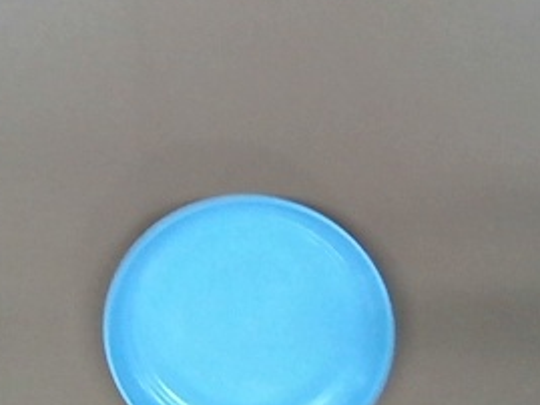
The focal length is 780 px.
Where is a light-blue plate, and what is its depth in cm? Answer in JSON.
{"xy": [247, 321], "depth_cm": 54.1}
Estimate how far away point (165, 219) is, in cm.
51.8
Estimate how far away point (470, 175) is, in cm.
52.0
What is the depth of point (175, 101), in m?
0.521
